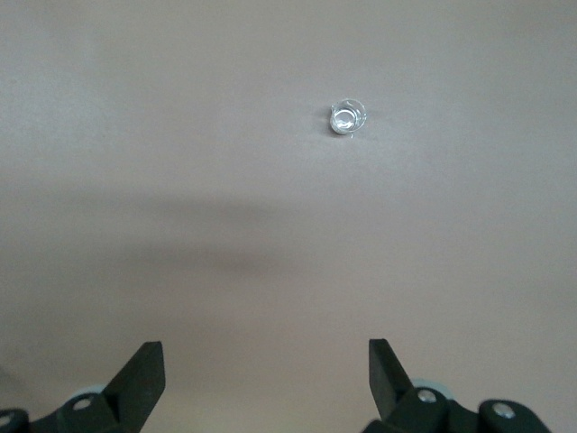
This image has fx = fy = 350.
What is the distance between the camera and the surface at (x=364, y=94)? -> 21.6 in.
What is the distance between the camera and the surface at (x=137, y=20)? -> 21.1 in.
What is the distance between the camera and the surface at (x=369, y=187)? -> 22.4 in.
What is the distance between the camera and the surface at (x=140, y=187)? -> 22.6 in.
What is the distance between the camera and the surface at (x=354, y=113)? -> 21.7 in.
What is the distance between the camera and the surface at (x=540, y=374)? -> 24.1 in.
